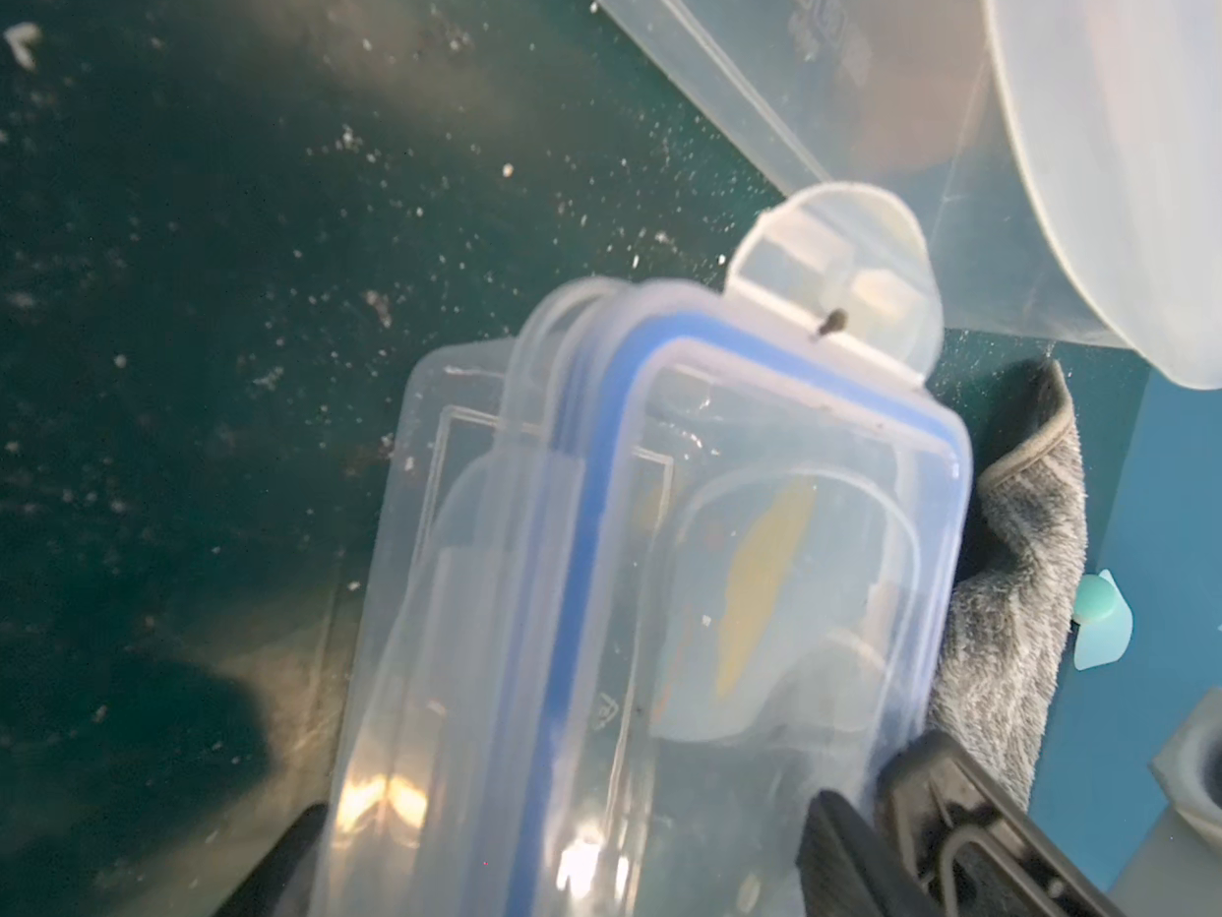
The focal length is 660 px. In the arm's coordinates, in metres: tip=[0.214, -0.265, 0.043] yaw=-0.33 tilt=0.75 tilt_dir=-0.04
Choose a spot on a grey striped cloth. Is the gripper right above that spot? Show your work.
Grey striped cloth: pixel (1017, 594)
Spot straight below the gripper: (450, 701)
Error right in the picture ≈ 0.241 m
Error up in the picture ≈ -0.056 m, after correcting for the viewing angle (in raw pixels, the point is above the landing spot)
Picture right, in the arm's axes = (cos(yaw), sin(yaw)) = (cos(-0.33), sin(-0.33)) = (0.946, -0.324)
Picture up, in the arm's axes = (-sin(yaw), cos(yaw)) = (0.324, 0.946)
Move = error right · picture right + error up · picture up = 0.241 · (0.946, -0.324) + (-0.056) · (0.324, 0.946) = (0.210, -0.131) m
Target = tip + move = (0.214, -0.265) + (0.210, -0.131) = (0.424, -0.396) m
Distance to move = √(0.210² + (-0.131)²) = 0.248 m
Lined up (within 0.02 m)? 0.248 ≥ 0.02, so no
